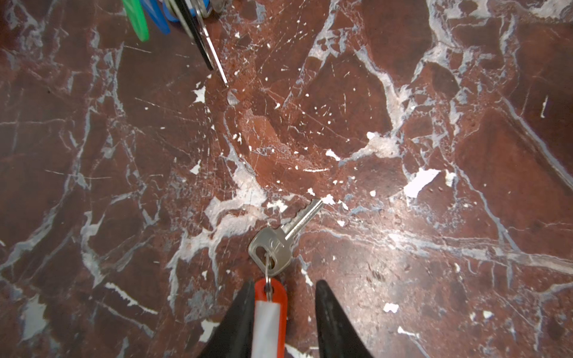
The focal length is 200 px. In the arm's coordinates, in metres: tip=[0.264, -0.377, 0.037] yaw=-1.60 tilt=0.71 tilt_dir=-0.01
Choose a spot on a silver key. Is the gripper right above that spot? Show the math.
Silver key: pixel (279, 242)
Spot straight below the gripper: (284, 281)
Error right in the picture ≈ -0.003 m
Error up in the picture ≈ 0.021 m
Picture right, in the arm's axes = (cos(yaw), sin(yaw)) = (cos(-1.60), sin(-1.60)) = (-0.029, -1.000)
Picture up, in the arm's axes = (-sin(yaw), cos(yaw)) = (1.000, -0.029)
Move = error right × picture right + error up × picture up = -0.003 × (-0.029, -1.000) + 0.021 × (1.000, -0.029) = (0.021, 0.002) m
Target = tip + move = (0.264, -0.377) + (0.021, 0.002) = (0.285, -0.375) m
Distance to move = √(0.021² + 0.002²) = 0.021 m
Lined up (within 0.02 m)? 0.021 ≥ 0.02, so no
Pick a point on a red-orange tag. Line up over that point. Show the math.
Red-orange tag: pixel (269, 309)
Spot straight below the gripper: (284, 281)
Error right in the picture ≈ -0.009 m
Error up in the picture ≈ -0.013 m
Picture right, in the arm's axes = (cos(yaw), sin(yaw)) = (cos(-1.60), sin(-1.60)) = (-0.029, -1.000)
Picture up, in the arm's axes = (-sin(yaw), cos(yaw)) = (1.000, -0.029)
Move = error right × picture right + error up × picture up = -0.009 × (-0.029, -1.000) + (-0.013) × (1.000, -0.029) = (-0.013, 0.009) m
Target = tip + move = (0.264, -0.377) + (-0.013, 0.009) = (0.251, -0.368) m
Distance to move = √((-0.013)² + 0.009²) = 0.016 m
Lined up already (within 0.02 m)? 0.016 < 0.02, so yes
